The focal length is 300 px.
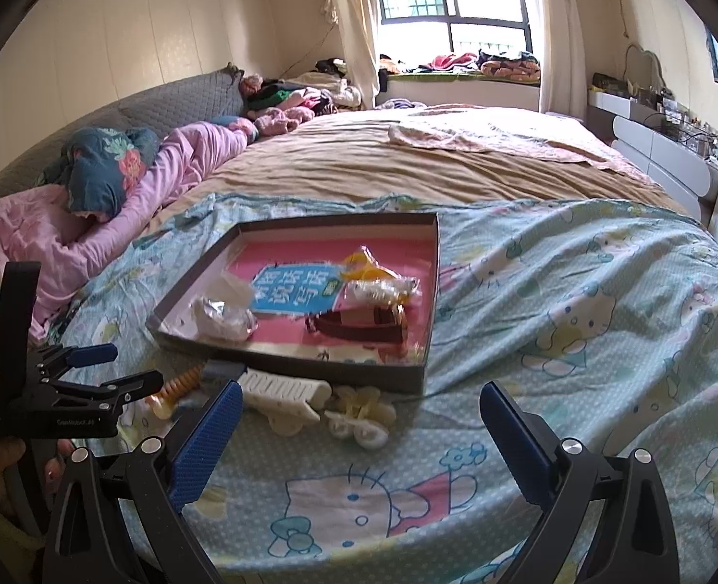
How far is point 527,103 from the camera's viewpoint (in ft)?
6.230

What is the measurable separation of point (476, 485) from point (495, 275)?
21.2 centimetres

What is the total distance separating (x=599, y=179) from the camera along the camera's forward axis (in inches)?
18.24

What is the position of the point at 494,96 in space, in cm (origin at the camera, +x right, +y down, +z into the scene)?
(119.9, -175.5, 200.9)

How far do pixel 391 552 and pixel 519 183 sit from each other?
0.577 m

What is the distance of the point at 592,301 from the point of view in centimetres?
21.5

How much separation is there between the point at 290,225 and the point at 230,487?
338mm

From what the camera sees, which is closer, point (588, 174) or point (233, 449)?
point (233, 449)

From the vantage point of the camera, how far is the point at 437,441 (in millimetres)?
174

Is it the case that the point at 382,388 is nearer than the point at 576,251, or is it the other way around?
the point at 382,388

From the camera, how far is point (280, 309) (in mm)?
305

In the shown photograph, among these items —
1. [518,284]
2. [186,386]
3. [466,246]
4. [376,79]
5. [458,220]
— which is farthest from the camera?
[376,79]

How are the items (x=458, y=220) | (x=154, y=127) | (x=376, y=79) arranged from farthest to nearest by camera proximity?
(x=376, y=79) > (x=154, y=127) > (x=458, y=220)

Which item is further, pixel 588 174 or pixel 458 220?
pixel 588 174

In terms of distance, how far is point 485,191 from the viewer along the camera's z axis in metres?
0.452

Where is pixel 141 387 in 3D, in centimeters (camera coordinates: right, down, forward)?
(-15.0, 6.4, 15.4)

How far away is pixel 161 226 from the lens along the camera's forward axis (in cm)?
58.4

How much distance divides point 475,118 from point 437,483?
1.301m

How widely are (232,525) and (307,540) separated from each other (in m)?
0.055

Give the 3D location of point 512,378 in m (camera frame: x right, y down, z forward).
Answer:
(0.118, 0.065, 0.197)

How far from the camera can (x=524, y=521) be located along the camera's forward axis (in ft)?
0.353

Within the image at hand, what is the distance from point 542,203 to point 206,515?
22.14 inches

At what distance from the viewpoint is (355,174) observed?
617 millimetres
